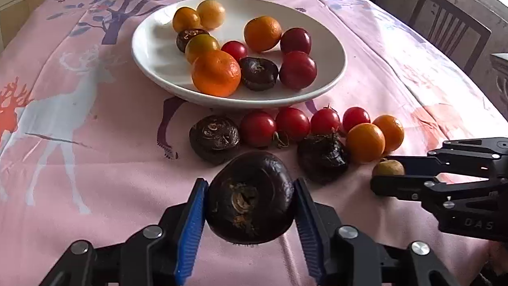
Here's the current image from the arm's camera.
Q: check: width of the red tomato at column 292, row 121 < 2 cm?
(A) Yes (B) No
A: (B)
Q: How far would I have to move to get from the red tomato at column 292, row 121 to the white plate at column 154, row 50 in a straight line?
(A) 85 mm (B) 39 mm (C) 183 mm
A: (C)
